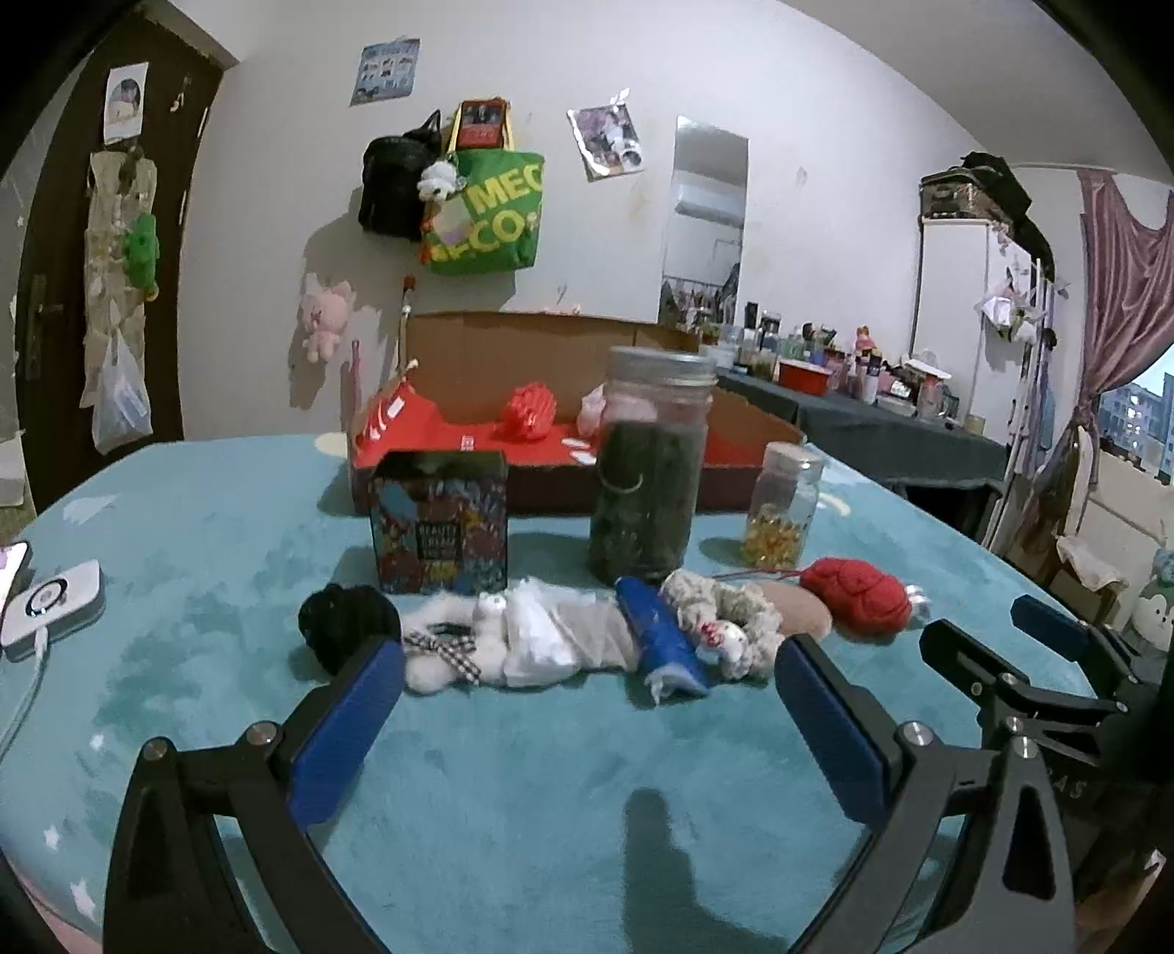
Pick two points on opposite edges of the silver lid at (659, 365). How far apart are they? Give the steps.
Actual span ≈ 5.1 cm
Endpoints: (609, 362), (715, 370)
Span in the image = sqrt((715 - 609)^2 + (370 - 362)^2) = 106 px
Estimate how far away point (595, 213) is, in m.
1.202
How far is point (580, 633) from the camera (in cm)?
18.1
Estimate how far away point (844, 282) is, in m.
1.452
